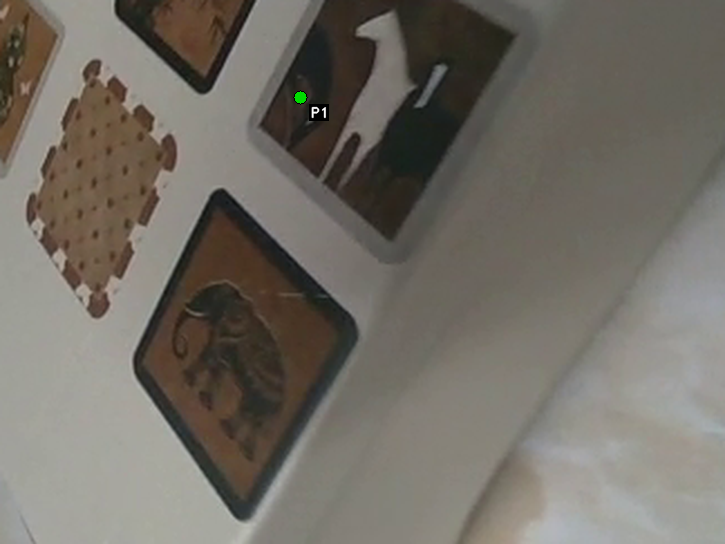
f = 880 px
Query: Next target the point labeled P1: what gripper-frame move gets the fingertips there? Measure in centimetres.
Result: 0.7 cm to the left, 2.6 cm up, 6.1 cm forward.
